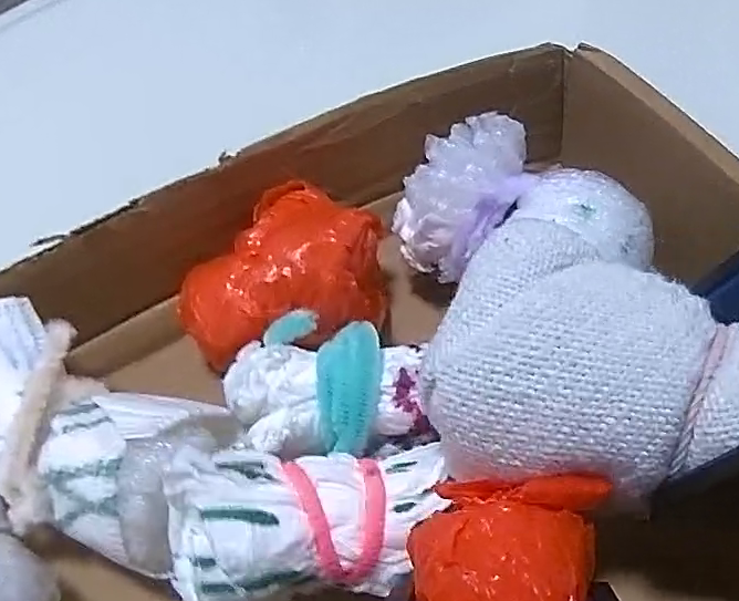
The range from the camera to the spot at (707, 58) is 0.273 m.
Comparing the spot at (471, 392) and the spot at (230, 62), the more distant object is the spot at (230, 62).
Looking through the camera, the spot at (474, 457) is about 0.143 m away.
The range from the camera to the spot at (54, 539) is 0.188 m.
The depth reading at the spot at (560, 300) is 0.139 m.
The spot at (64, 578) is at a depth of 0.181 m.
